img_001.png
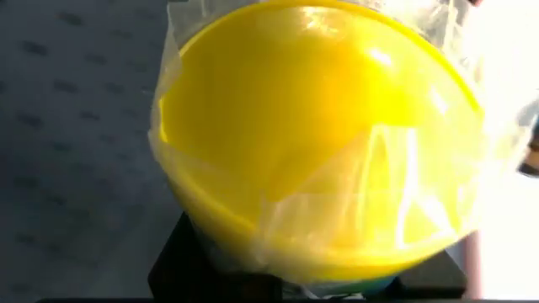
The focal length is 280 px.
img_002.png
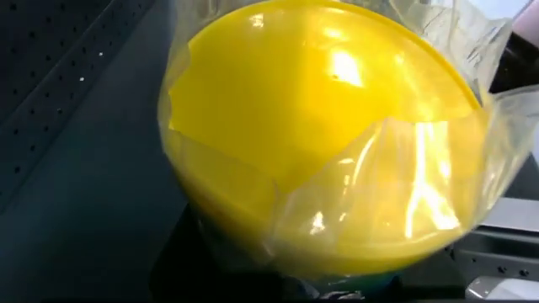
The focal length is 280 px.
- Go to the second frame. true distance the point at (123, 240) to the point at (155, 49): 281 millimeters
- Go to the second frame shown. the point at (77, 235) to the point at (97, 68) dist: 221 millimeters
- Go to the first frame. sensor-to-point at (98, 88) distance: 184 millimeters
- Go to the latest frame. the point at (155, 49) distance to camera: 398 millimeters
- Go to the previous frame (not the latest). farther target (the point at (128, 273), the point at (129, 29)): the point at (128, 273)
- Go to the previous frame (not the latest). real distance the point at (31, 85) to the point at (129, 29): 75 millimeters
